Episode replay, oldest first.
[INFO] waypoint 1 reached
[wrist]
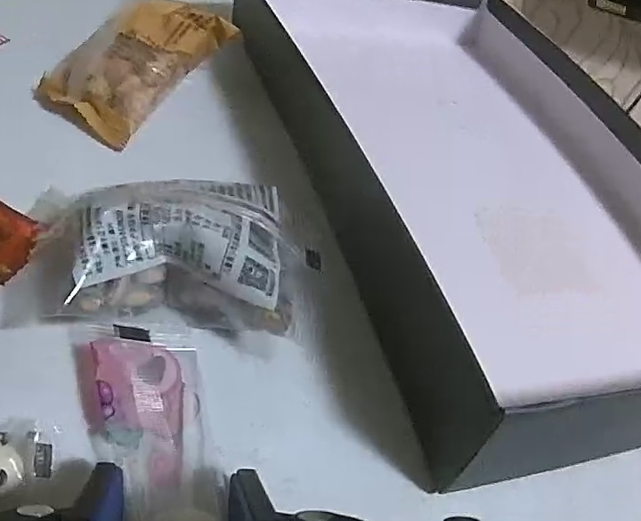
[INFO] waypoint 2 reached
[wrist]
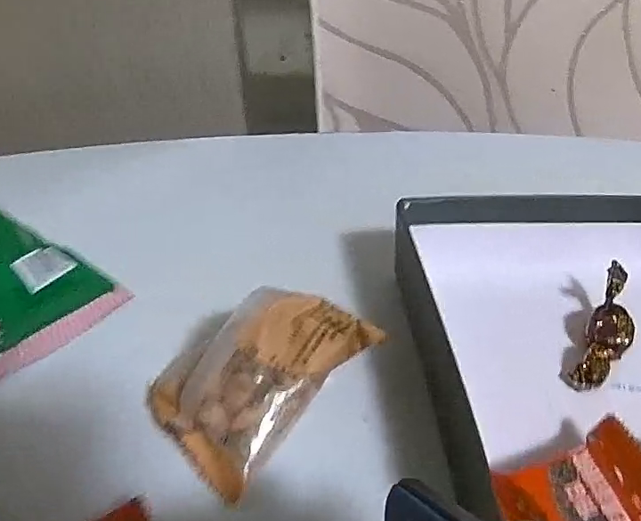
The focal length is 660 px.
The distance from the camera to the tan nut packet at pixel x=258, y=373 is 8.9 in.
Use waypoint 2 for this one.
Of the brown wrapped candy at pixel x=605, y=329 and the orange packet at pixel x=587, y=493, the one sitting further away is the brown wrapped candy.
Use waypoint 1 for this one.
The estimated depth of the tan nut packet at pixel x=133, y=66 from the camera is 10.4 in.
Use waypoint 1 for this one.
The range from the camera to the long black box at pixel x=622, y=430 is 7.3 in.
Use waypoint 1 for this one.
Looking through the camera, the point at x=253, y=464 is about 6.8 in away.
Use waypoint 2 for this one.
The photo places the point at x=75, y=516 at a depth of 8.1 in.
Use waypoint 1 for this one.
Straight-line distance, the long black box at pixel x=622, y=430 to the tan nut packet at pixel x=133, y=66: 9.1 in.
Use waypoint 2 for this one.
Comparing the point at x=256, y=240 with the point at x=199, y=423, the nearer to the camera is the point at x=199, y=423.
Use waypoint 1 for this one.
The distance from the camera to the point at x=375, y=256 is 8.3 in.
